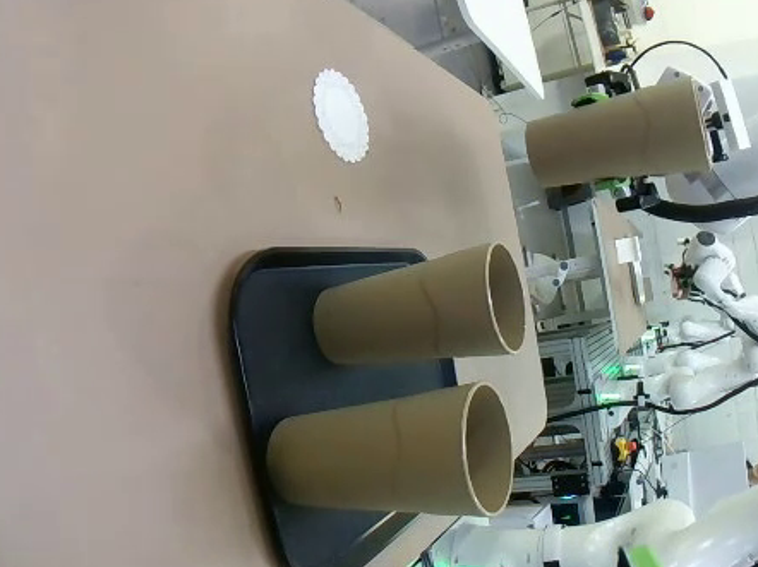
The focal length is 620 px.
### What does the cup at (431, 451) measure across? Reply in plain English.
About 6.9 centimeters across.

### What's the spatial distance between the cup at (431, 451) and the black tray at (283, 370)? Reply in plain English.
I get 15.6 centimeters.

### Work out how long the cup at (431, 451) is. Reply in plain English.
I'd put the cup at (431, 451) at 16.9 centimeters.

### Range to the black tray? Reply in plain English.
Estimated at 45.6 centimeters.

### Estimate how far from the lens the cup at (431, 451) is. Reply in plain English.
I'd say 36.2 centimeters.

